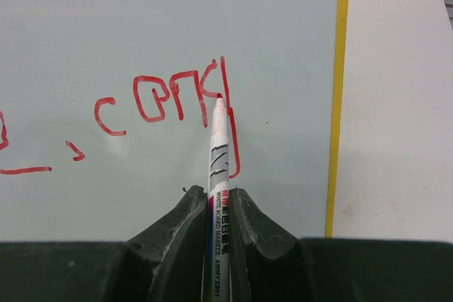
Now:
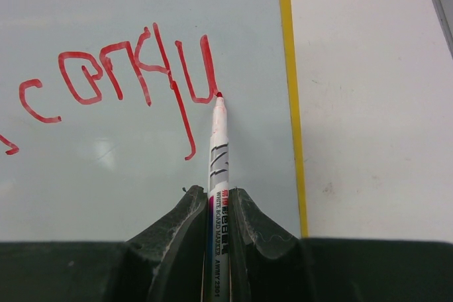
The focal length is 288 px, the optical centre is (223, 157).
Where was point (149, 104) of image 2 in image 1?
[205, 126]
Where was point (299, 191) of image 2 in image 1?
[327, 213]
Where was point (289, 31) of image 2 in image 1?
[337, 71]
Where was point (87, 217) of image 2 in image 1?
[133, 222]
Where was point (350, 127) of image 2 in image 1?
[371, 153]
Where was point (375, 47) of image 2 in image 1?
[399, 78]
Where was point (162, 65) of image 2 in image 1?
[223, 93]
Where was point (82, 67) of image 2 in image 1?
[152, 90]
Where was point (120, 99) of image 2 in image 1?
[180, 119]
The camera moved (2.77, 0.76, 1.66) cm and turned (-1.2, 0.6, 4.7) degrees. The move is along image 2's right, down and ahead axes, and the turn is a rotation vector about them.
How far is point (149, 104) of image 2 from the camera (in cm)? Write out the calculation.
Match in image 1: (205, 126)
Lens distortion: small
With the camera's turn undone = (205, 126) rotated by (1.2, -0.6, -4.7) degrees = (199, 122)
Shift in x = 199 - 149 = 50 px
Pixels from centre = 199 - 223 = -24 px
Depth = (focal length * move right - pixels from centre * move ahead) / shift = (288 * 2.77 - (-24) * 1.66) / 50 = (797.76 - (-39.84)) / 50 = 837.6 / 50 = 16.8 cm
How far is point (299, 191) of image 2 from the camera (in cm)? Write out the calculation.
Match in image 1: (327, 213)
Lens distortion: small
With the camera's turn undone = (327, 213) rotated by (1.2, -0.6, -4.7) degrees = (327, 198)
Shift in x = 327 - 299 = 28 px
Pixels from centre = 327 - 223 = 104 px
Depth = (focal length * move right - pixels from centre * move ahead) / shift = (288 * 2.77 - 104 * 1.66) / 28 = (797.76 - 172.64) / 28 = 625.12 / 28 = 22.3 cm
